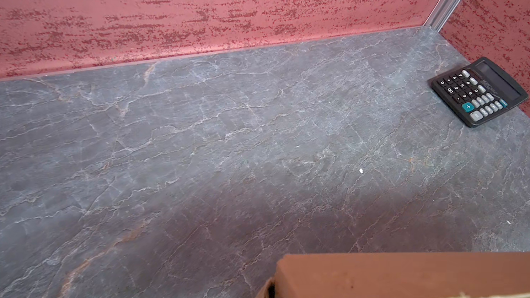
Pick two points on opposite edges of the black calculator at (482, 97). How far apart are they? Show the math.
True size ≈ 12.2 cm
Endpoints: (466, 66), (493, 118)
Apparent size = √((493 - 466)² + (118 - 66)²) = 59 px
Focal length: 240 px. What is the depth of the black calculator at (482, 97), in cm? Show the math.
Distance from the camera = focal length · true size / apparent size = 240 · 12.2 / 59 = 49.6 cm
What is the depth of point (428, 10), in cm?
62.9
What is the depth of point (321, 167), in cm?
34.0
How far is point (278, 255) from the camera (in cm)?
27.0
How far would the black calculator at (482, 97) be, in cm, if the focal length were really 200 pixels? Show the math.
Distance from the camera = focal length · true size / apparent size = 200 · 12.2 / 59 = 41.4 cm
